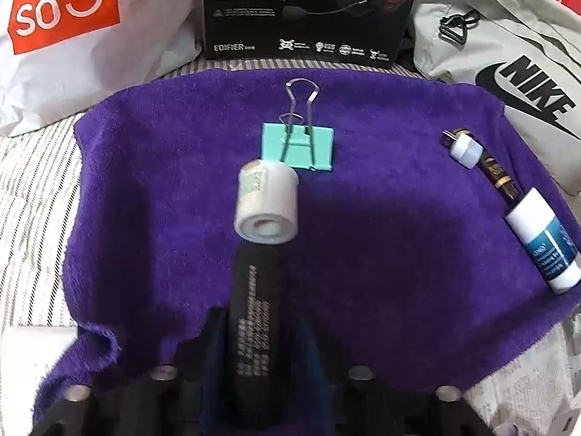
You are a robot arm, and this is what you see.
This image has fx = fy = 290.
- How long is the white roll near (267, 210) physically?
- about 0.039 m
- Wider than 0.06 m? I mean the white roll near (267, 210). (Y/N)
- N
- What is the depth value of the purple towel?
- about 0.147 m
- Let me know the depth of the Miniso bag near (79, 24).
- about 0.126 m
